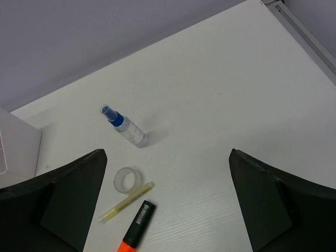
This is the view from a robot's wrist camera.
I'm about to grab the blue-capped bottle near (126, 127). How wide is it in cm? About 2.9 centimetres
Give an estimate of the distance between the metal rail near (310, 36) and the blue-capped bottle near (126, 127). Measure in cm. About 41.3 centimetres
